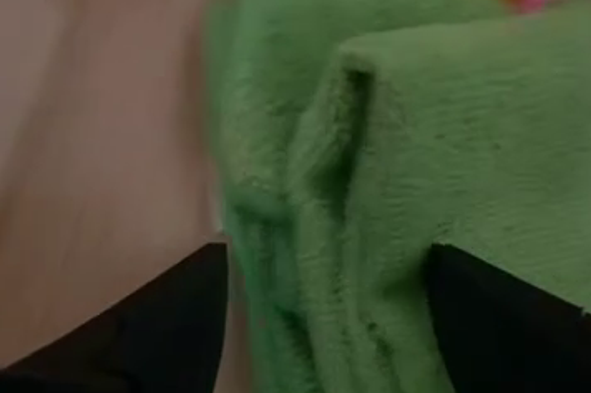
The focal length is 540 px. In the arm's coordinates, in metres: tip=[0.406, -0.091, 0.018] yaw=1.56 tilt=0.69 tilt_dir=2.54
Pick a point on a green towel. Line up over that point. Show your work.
Green towel: pixel (427, 115)
Spot straight below the gripper: (339, 273)
Offset right in the picture ≈ 0.007 m
Offset up in the picture ≈ 0.028 m
Picture right, in the arm's axes = (cos(yaw), sin(yaw)) = (cos(1.56), sin(1.56)) = (0.011, 1.000)
Picture up, in the arm's axes = (-sin(yaw), cos(yaw)) = (-1.000, 0.011)
Move = offset right * picture right + offset up * picture up = 0.007 * (0.011, 1.000) + 0.028 * (-1.000, 0.011) = (-0.028, 0.007) m
Target = tip + move = (0.406, -0.091) + (-0.028, 0.007) = (0.378, -0.084) m
Distance to move = sqrt((-0.028)^2 + 0.007^2) = 0.029 m
Lined up to begin with (within 0.02 m)? 0.029 >= 0.02, so no
